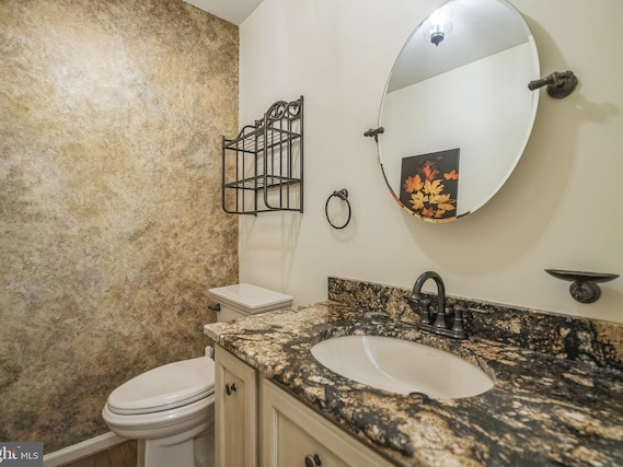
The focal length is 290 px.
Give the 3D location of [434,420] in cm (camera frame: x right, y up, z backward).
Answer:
(20, -31, -47)

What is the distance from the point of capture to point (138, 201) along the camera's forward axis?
1691mm

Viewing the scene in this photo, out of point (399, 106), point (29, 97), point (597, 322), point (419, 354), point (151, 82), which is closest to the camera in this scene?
point (597, 322)

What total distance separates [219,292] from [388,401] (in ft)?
4.25

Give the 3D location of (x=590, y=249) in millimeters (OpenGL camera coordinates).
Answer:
(680, -40, -688)

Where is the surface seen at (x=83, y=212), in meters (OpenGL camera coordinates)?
(-1.19, 0.11, -1.54)

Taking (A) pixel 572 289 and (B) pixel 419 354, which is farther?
(B) pixel 419 354

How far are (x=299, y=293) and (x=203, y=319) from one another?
2.66 ft

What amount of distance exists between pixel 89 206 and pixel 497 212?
1863 mm

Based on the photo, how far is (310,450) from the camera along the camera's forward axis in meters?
0.62

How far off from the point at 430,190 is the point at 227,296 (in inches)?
44.8

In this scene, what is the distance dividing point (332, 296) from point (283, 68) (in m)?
1.30

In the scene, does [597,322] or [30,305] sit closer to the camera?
[597,322]

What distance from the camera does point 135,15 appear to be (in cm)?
168

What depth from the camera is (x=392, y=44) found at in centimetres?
110

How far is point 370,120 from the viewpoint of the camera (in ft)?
3.86

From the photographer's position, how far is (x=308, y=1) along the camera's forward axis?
4.82 feet

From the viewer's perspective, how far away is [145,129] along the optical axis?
171 cm

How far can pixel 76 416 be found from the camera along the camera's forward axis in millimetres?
1527

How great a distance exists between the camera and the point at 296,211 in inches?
61.4

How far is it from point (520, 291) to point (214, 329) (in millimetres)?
922

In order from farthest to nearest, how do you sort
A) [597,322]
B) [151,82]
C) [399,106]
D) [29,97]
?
[151,82] → [29,97] → [399,106] → [597,322]

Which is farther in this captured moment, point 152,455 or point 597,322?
point 152,455
